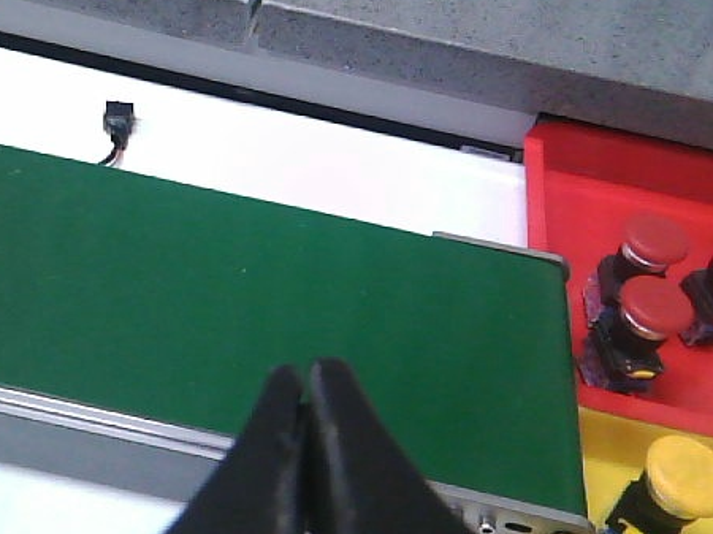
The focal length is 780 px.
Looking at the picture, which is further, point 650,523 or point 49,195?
point 49,195

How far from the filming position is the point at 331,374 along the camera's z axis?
0.109 metres

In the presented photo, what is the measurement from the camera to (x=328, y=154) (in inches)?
23.04

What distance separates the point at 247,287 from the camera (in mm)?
395

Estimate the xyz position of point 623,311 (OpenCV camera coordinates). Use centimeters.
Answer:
(14.2, 2.3, 43.1)

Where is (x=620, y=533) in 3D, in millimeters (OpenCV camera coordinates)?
(124, 125, 391)

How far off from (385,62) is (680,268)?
0.251 meters

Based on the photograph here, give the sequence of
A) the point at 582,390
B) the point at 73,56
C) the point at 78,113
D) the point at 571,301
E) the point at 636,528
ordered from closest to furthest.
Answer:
1. the point at 636,528
2. the point at 582,390
3. the point at 571,301
4. the point at 78,113
5. the point at 73,56

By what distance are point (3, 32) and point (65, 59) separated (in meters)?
0.052

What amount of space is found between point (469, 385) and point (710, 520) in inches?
6.34

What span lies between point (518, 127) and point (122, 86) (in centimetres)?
30.8

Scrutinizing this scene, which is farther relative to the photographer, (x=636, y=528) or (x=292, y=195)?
(x=292, y=195)

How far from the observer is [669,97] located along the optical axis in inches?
21.48

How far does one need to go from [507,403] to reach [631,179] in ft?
0.973

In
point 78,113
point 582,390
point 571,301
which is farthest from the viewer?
point 78,113

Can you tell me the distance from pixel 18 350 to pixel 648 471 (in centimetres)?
28.7

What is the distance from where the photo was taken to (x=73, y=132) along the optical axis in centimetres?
55.0

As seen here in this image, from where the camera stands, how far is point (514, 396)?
0.383m

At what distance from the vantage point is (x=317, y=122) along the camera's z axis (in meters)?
0.609

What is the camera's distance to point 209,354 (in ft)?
1.201

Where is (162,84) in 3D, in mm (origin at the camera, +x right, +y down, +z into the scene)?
(-154, -145, 604)

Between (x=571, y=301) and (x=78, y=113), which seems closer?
(x=571, y=301)

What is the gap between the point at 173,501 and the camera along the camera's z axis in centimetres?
38.7
